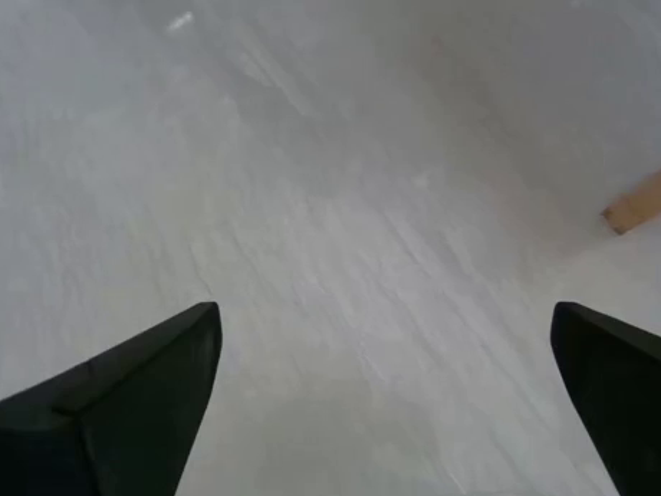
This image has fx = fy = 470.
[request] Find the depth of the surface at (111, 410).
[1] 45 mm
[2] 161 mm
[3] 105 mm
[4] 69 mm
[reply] [4]
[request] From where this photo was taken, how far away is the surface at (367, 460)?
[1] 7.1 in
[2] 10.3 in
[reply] [2]
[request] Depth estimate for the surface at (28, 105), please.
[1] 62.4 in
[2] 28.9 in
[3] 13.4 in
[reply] [3]
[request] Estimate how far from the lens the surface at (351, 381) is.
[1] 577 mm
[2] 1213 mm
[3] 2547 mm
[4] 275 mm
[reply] [4]
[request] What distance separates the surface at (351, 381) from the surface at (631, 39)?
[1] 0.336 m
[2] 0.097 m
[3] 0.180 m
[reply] [1]
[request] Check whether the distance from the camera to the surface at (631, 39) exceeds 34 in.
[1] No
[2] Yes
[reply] [1]
